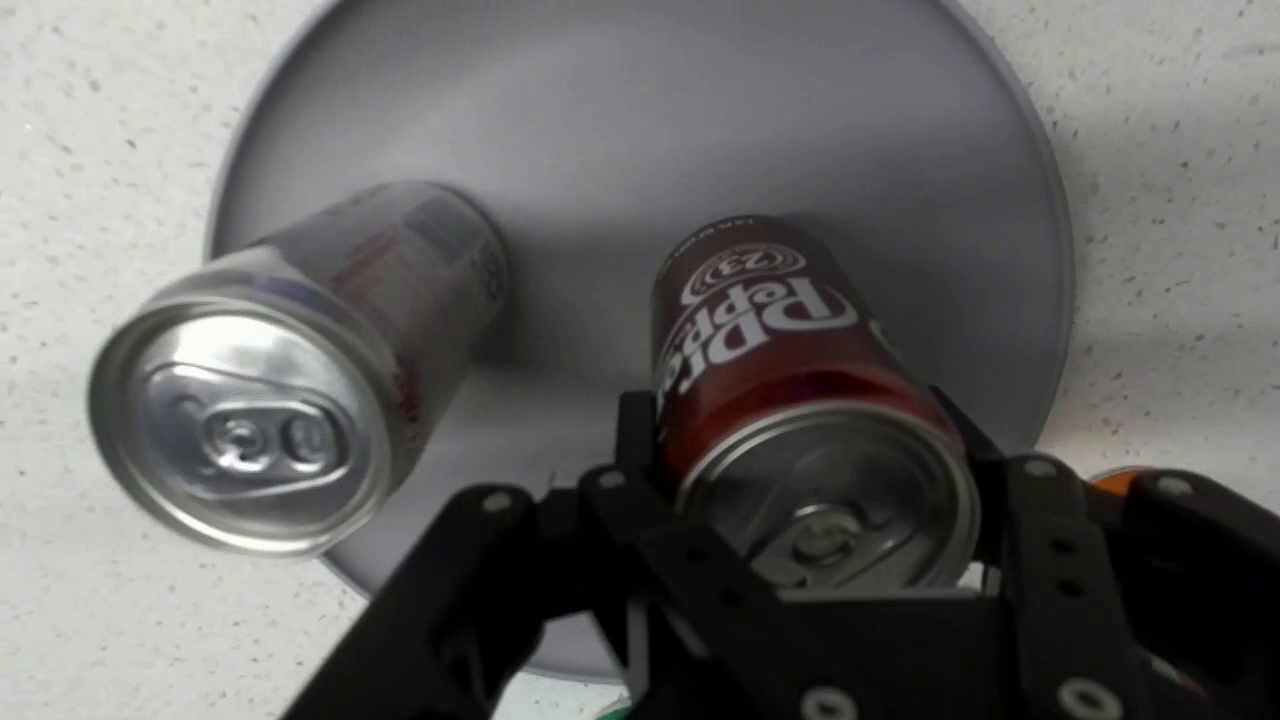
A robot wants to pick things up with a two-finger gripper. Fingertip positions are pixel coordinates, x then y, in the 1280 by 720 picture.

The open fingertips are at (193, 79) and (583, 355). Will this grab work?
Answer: No

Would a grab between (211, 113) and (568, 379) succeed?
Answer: No

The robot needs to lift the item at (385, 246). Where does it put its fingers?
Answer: [[153, 236], [452, 470]]

